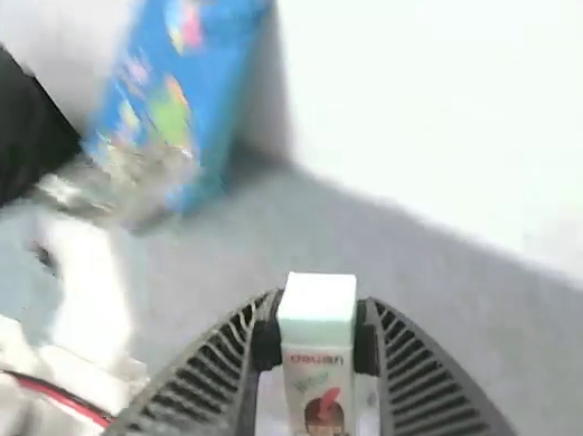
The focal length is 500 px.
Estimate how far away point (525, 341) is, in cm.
45.4
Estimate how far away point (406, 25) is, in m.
0.483
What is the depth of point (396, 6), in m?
0.479
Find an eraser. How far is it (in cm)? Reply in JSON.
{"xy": [317, 382], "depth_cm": 12.5}
